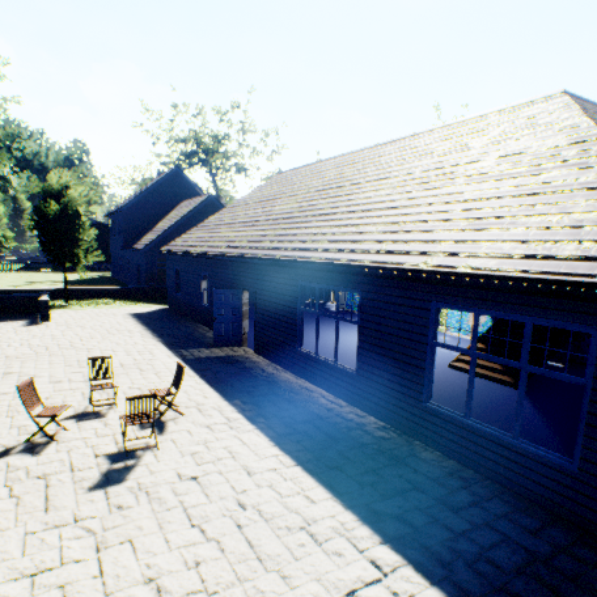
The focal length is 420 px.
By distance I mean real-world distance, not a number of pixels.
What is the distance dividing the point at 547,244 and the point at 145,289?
27968mm

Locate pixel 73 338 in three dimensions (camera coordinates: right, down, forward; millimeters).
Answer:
(-8934, 1633, 16632)

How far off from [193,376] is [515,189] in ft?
30.7

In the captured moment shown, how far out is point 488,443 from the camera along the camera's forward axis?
22.7 ft

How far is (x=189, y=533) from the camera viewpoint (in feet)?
17.6

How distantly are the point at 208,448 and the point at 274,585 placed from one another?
11.7 ft

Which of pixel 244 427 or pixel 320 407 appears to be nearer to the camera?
pixel 244 427

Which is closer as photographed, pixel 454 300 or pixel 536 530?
pixel 536 530

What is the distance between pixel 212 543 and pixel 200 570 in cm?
45

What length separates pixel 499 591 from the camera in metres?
4.52

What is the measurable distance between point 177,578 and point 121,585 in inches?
23.8

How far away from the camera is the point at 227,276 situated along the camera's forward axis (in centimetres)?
1720

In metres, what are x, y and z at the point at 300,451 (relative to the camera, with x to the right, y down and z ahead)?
(0.03, 2.91, 7.75)

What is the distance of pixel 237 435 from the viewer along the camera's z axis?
8346 millimetres

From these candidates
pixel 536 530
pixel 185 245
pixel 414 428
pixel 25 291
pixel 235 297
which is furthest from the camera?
pixel 25 291

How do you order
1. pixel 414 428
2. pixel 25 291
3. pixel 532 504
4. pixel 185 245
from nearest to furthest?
pixel 532 504, pixel 414 428, pixel 185 245, pixel 25 291

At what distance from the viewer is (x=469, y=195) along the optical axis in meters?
9.10

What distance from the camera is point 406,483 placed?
671 centimetres

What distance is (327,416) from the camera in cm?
943

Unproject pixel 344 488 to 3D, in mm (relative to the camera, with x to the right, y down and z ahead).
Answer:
(743, 3070, 6507)

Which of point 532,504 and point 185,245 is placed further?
point 185,245

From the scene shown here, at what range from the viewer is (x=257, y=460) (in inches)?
290

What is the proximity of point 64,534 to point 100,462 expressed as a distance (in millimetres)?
1905
